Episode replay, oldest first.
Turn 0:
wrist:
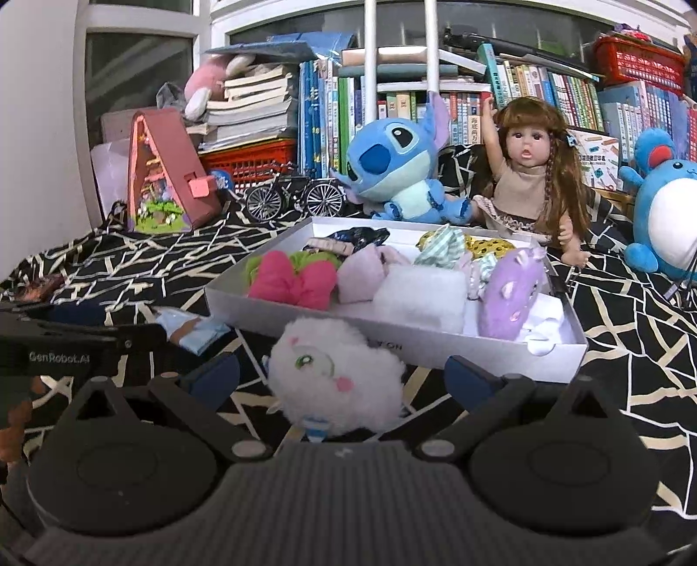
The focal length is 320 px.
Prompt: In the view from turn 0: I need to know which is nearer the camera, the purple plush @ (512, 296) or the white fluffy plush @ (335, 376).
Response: the white fluffy plush

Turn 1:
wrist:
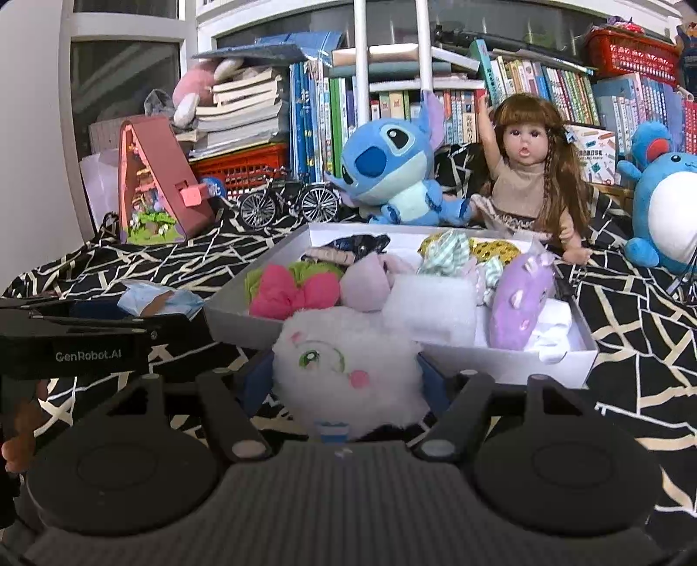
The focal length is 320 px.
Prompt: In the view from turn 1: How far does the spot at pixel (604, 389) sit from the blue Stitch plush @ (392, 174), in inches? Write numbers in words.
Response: fourteen inches

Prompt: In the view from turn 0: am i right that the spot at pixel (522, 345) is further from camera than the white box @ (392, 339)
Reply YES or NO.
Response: NO

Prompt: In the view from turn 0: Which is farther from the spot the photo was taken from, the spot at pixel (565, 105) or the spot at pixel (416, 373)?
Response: the spot at pixel (565, 105)

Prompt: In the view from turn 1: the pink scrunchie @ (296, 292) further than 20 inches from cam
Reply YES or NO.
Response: NO

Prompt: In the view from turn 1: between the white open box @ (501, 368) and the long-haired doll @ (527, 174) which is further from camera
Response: the long-haired doll

